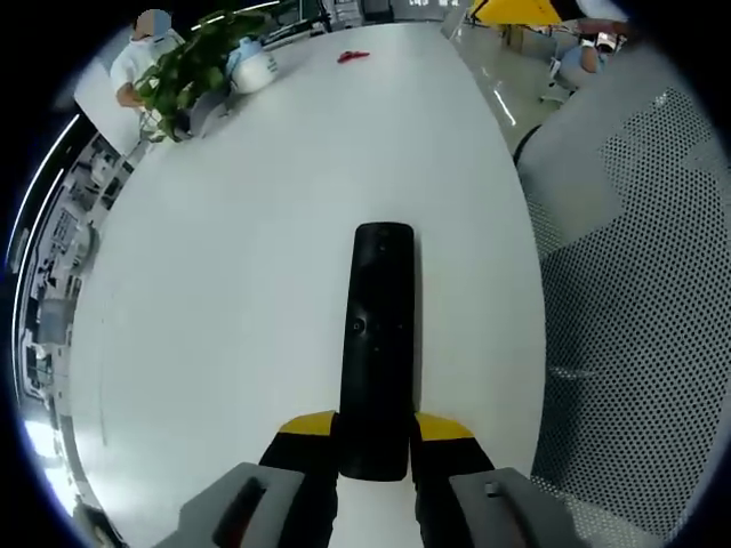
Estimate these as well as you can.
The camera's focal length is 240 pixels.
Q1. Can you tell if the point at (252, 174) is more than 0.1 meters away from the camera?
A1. Yes.

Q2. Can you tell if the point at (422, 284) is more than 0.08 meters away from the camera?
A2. Yes.

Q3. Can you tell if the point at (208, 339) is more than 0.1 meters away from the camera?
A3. Yes.

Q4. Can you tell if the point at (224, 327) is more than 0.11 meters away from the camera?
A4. Yes.

